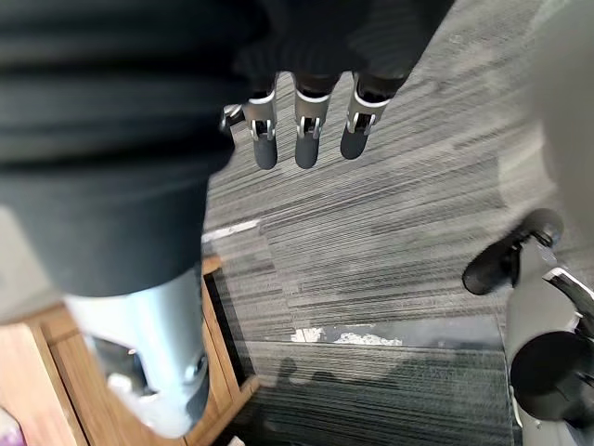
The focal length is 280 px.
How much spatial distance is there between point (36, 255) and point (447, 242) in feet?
2.048

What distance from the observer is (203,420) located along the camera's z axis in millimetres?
723

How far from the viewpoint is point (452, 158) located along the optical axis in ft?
1.794

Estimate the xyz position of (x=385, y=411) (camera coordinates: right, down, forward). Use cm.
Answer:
(22.9, 42.4, 66.9)

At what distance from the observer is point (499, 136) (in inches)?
19.99

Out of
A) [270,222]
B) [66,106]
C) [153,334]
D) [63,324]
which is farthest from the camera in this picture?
[270,222]

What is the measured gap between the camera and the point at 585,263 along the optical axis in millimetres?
461

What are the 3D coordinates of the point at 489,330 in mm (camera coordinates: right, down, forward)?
(386, 187, 540)

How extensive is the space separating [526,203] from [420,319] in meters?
0.293

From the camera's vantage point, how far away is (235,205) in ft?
2.699

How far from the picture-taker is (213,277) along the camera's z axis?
0.903 meters

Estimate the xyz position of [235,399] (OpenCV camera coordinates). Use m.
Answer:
(-0.156, 0.476, 0.807)

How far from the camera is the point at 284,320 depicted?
785mm

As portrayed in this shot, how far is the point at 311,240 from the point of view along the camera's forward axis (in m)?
0.713

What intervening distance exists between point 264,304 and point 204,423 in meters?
0.333

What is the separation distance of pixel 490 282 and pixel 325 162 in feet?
1.372

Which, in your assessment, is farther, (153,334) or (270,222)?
(270,222)

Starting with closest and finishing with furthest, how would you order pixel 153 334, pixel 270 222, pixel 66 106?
pixel 66 106, pixel 153 334, pixel 270 222

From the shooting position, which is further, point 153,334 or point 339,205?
point 339,205

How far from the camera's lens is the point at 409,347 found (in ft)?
2.055

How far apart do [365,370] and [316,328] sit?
152 mm

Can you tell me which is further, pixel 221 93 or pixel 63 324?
pixel 63 324

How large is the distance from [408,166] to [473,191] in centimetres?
12.9
